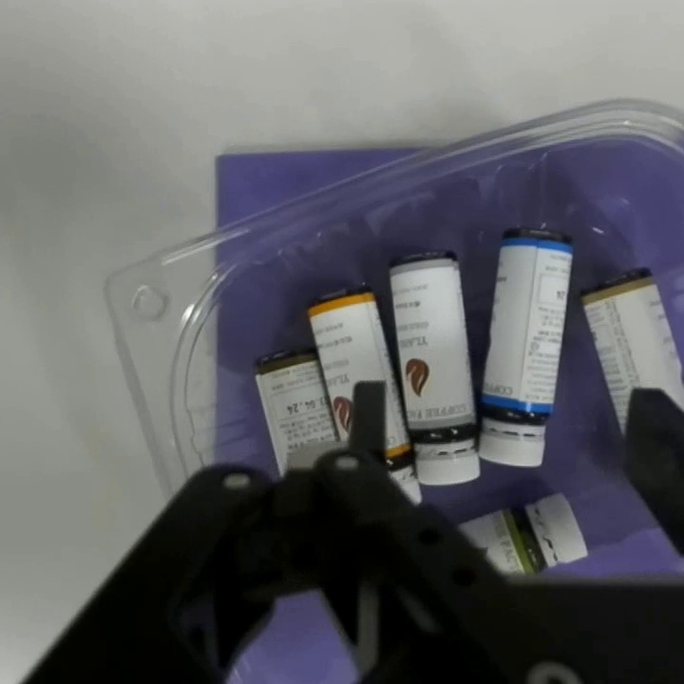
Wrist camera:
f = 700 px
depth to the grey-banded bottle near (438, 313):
22.9 centimeters.
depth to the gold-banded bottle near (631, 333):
22.3 centimeters.
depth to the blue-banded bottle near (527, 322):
22.6 centimeters.
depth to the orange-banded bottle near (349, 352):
23.2 centimeters.
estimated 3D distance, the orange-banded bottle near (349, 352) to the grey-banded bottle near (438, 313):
3.2 centimeters.
